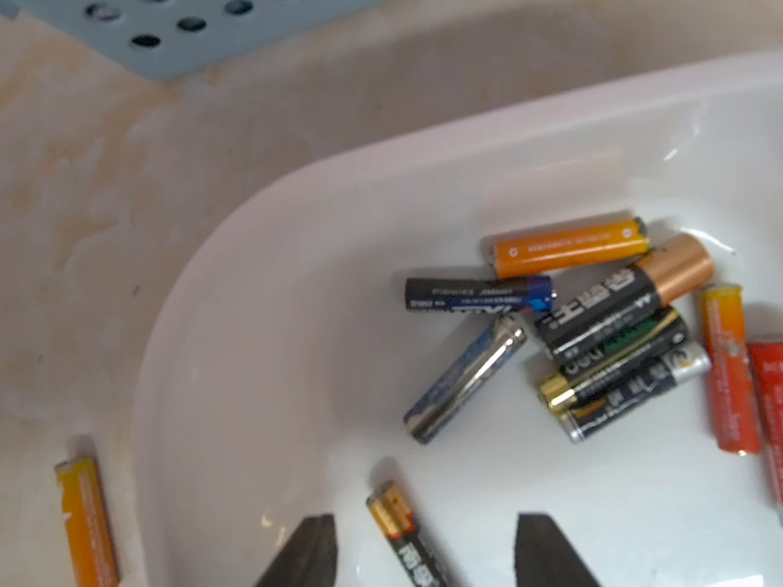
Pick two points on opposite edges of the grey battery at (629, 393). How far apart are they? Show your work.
Physical size ≈ 4.4 cm
Edges: (563, 429), (706, 353)
Size in the image = √((706 − 563)² + (429 − 353)²) = 162 px
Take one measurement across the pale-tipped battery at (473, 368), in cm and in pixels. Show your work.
Physical size ≈ 4.5 cm
Edges: (411, 434), (520, 320)
Size in the image = √((520 − 411)² + (434 − 320)²) = 158 px
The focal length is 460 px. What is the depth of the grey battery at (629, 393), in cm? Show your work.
Distance = focal length × physical size ÷ size in the image = 460 × 4.4 ÷ 162 = 12.5 cm
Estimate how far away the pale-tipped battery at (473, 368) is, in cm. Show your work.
Distance = focal length × physical size ÷ size in the image = 460 × 4.5 ÷ 158 = 13.1 cm
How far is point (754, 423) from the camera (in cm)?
12.6
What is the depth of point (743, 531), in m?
0.132
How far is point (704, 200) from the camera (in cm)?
13.3
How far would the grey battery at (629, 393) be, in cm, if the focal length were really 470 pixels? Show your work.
Distance = focal length × physical size ÷ size in the image = 470 × 4.4 ÷ 162 = 12.8 cm
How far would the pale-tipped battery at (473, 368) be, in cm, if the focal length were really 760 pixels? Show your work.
Distance = focal length × physical size ÷ size in the image = 760 × 4.5 ÷ 158 = 21.6 cm
